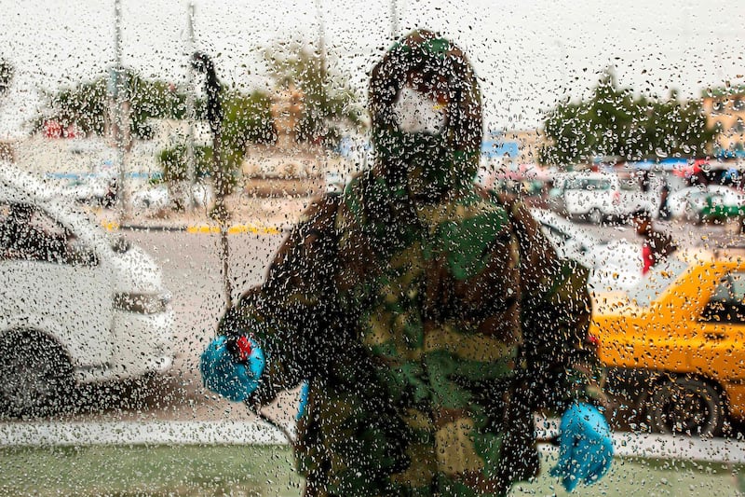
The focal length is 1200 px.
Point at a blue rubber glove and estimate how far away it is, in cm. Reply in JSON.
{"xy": [583, 447], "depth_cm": 258.0}
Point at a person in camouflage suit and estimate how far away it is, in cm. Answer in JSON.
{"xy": [420, 310], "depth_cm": 265.6}
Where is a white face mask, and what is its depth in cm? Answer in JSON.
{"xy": [418, 112], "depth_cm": 264.5}
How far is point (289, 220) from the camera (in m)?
2.885
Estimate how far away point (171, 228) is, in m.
3.062
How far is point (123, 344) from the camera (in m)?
3.252
